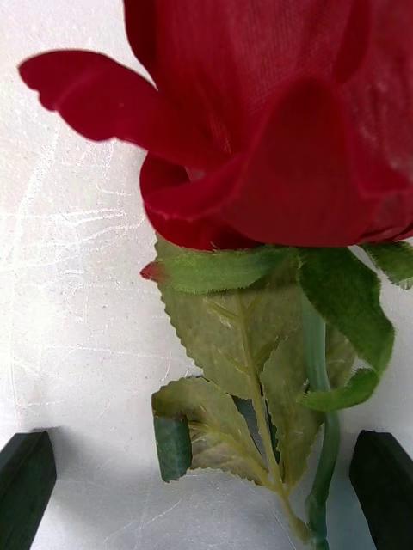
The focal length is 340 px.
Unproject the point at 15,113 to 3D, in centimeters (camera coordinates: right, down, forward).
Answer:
(-5.2, -4.4, 9.1)

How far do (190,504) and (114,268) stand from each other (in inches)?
3.09

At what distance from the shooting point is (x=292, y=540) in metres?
0.108

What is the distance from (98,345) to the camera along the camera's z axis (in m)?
0.100

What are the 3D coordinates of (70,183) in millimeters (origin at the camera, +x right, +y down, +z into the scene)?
(-37, -26, 93)

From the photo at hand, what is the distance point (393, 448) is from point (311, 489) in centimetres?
3.0

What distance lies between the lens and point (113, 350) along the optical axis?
0.100 meters

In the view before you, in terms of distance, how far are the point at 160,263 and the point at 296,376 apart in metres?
0.047

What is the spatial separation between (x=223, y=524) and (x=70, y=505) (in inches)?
1.94

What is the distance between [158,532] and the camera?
0.354 feet

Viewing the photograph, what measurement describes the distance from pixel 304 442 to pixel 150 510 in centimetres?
5.4

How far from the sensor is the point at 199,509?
10.7 cm

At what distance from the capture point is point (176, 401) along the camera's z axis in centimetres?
9.6

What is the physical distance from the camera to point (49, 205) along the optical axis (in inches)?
3.71

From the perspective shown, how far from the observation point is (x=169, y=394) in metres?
0.095

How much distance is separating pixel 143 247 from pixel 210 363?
0.038m

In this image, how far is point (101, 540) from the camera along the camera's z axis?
0.355ft

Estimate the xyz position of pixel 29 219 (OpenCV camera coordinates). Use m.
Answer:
(-0.049, -0.016, 0.095)
